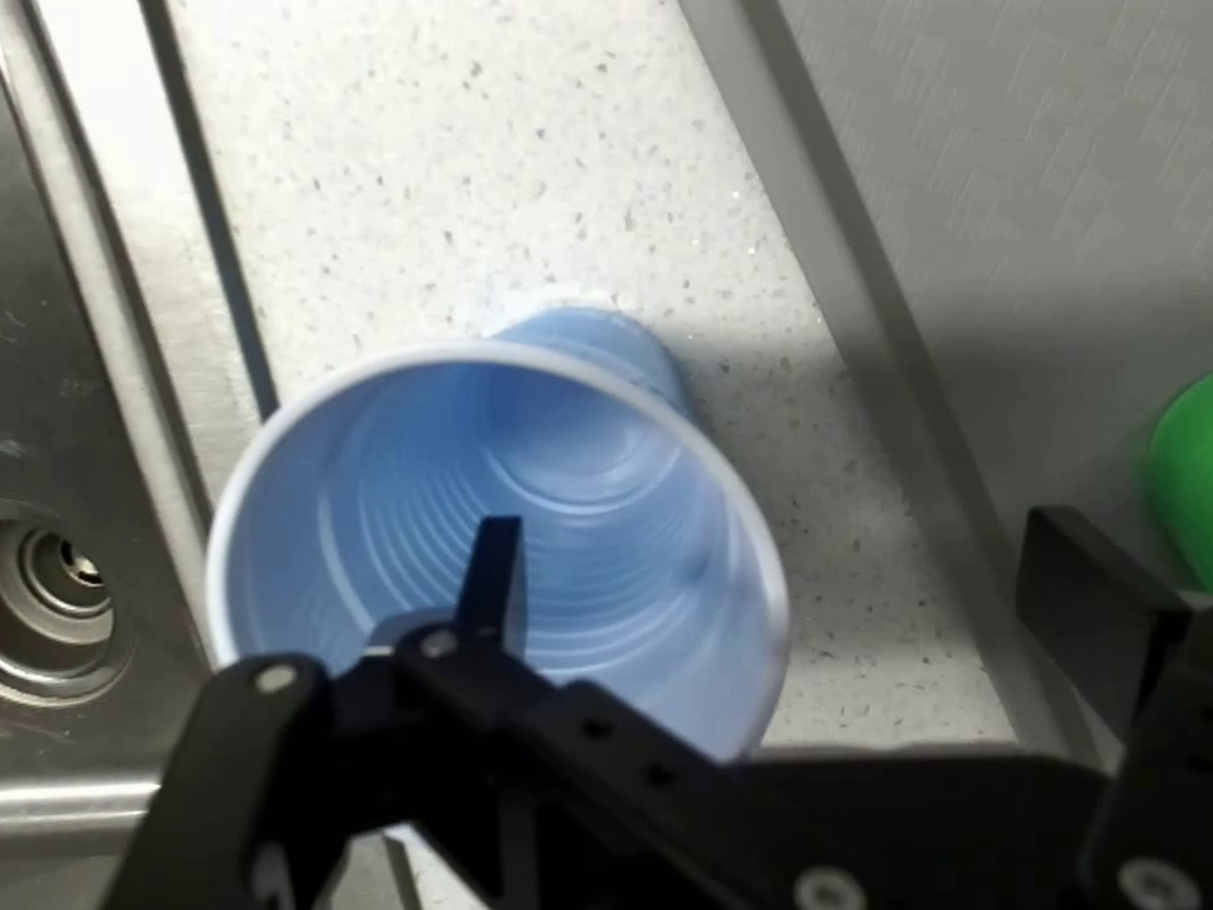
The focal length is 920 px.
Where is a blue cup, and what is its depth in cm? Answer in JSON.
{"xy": [526, 421], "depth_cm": 25.6}
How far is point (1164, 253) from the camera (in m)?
0.225
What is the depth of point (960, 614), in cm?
26.7
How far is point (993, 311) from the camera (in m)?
0.234
